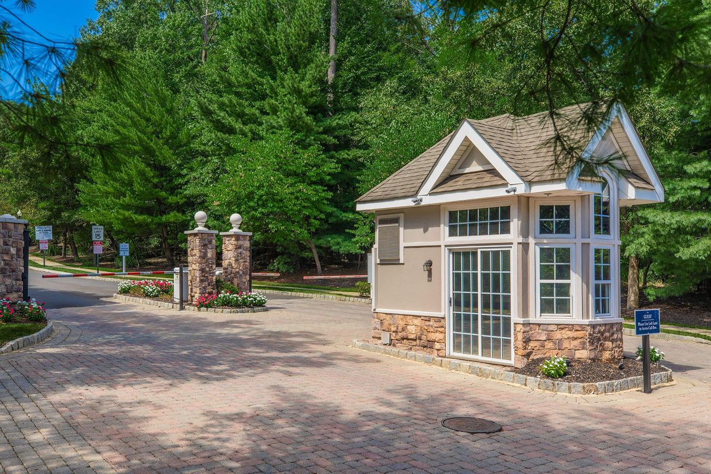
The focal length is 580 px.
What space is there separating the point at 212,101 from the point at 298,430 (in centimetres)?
3147

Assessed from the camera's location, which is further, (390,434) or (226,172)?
(226,172)

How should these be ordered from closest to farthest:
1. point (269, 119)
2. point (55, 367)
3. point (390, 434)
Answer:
point (390, 434) → point (55, 367) → point (269, 119)

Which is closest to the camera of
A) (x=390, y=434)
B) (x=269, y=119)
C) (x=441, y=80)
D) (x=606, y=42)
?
(x=606, y=42)

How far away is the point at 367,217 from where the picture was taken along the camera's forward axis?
29.2m

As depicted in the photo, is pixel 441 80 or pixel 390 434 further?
pixel 441 80

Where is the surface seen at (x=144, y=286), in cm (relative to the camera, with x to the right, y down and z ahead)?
(-787, 185, 2156)

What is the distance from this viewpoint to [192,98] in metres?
37.5

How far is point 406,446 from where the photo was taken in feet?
21.1

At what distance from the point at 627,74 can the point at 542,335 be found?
6.20m

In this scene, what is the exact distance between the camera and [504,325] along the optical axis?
10.4 meters

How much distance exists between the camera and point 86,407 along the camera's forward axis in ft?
25.0

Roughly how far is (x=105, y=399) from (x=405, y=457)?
4450 mm

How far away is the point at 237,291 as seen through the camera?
19.8 m

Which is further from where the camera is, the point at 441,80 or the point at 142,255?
the point at 142,255

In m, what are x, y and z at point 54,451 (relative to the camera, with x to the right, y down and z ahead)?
(-3.13, 2.22, 6.00)

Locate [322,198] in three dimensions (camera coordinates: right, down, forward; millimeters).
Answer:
(-1839, -2132, 31719)

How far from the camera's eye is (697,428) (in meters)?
7.38

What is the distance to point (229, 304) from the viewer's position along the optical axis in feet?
62.9

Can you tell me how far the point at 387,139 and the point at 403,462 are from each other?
21.2 metres

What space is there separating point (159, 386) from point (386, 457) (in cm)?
437

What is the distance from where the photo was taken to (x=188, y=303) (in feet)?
64.3

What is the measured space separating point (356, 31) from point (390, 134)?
1373 cm
